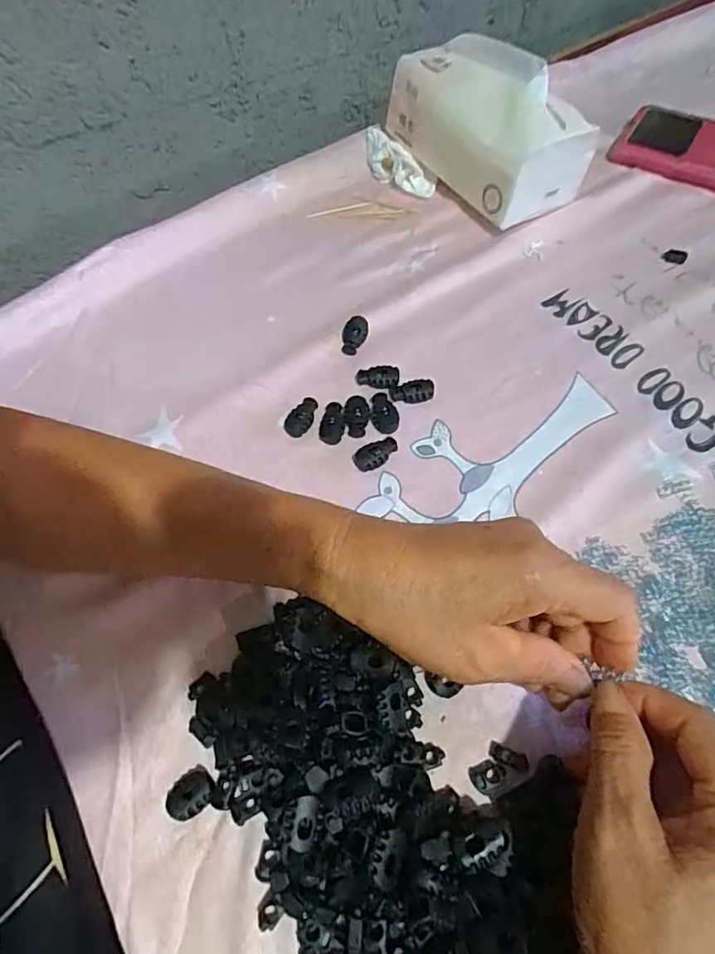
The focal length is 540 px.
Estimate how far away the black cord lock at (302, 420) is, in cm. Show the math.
Opposite edges: (316, 400), (287, 435)
True size ≈ 3.0 cm
Size in pixels = √((316 - 287)² + (435 - 400)²) = 45 px
Depth = focal length · true size / size in pixels = 540 · 3.0 / 45 = 36.0 cm
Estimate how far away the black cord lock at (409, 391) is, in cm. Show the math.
Opposite edges: (390, 396), (434, 385)
True size ≈ 3.1 cm
Size in pixels = √((434 - 390)² + (396 - 385)²) = 45 px
Depth = focal length · true size / size in pixels = 540 · 3.1 / 45 = 37.2 cm
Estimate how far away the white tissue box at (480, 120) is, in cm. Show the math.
Opposite edges: (410, 53), (568, 203)
True size ≈ 18.1 cm
Size in pixels = √((568 - 410)² + (203 - 53)²) = 218 px
Depth = focal length · true size / size in pixels = 540 · 18.1 / 218 = 44.8 cm
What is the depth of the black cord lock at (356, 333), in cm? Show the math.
Opposite edges: (362, 316), (344, 354)
True size ≈ 3.0 cm
Size in pixels = √((362 - 344)² + (354 - 316)²) = 42 px
Depth = focal length · true size / size in pixels = 540 · 3.0 / 42 = 38.6 cm
